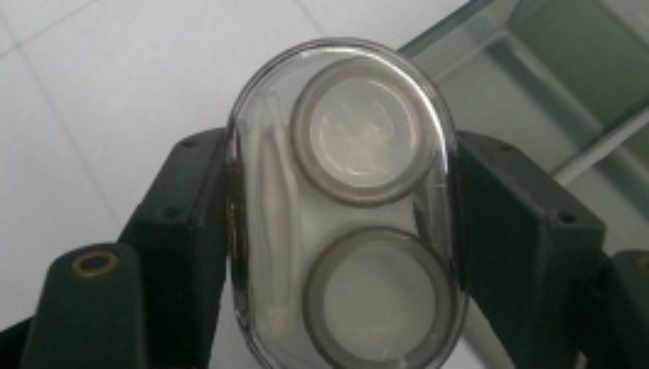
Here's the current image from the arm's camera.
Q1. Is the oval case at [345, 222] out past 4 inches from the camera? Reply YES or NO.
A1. NO

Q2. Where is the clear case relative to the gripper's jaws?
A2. The clear case is between the gripper's two dark jaws.

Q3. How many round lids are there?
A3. Two round lids.

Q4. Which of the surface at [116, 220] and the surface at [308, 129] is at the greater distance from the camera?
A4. The surface at [116, 220]

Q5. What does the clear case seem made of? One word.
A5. Plastic

